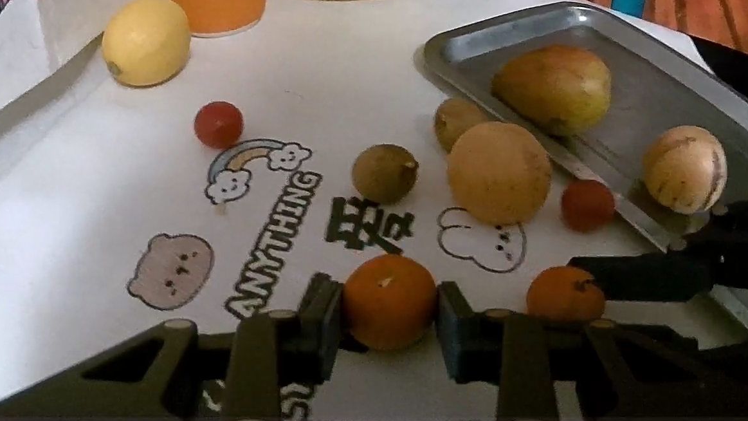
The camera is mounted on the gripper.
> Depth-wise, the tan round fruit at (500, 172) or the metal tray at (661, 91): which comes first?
Pretty sure it's the tan round fruit.
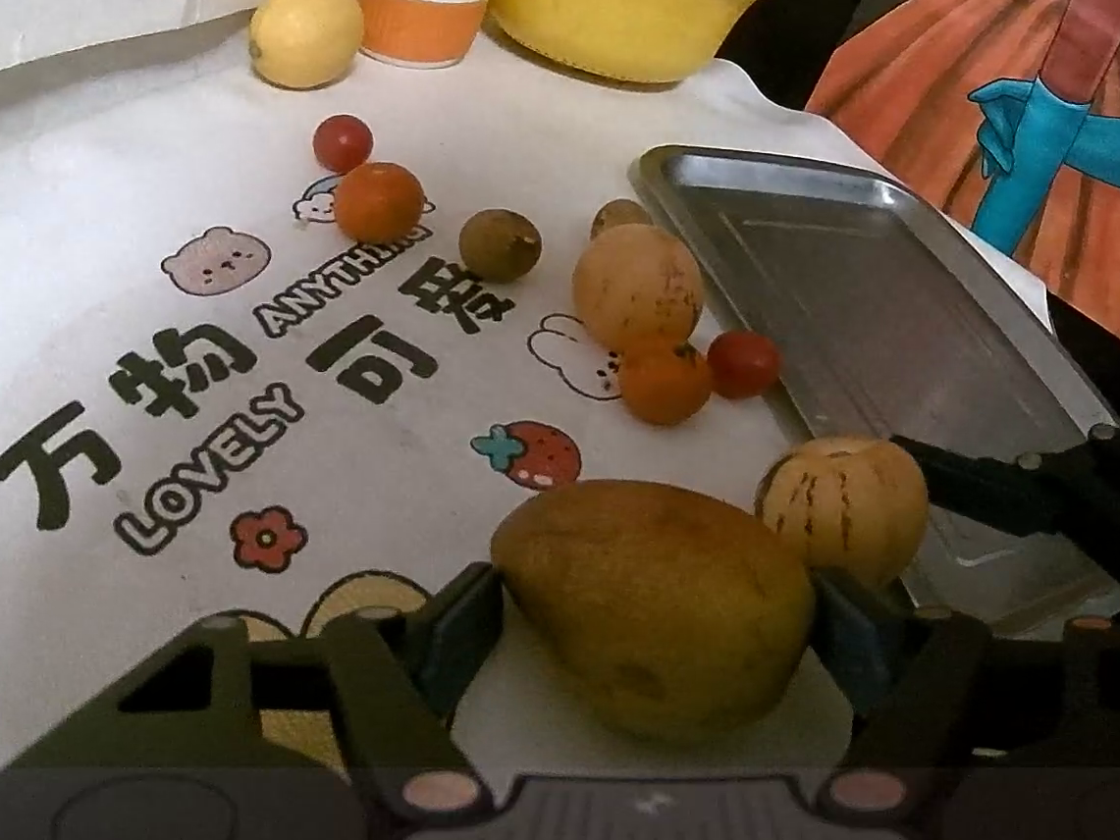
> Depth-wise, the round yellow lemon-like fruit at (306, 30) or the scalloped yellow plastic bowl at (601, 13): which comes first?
Pretty sure it's the round yellow lemon-like fruit.
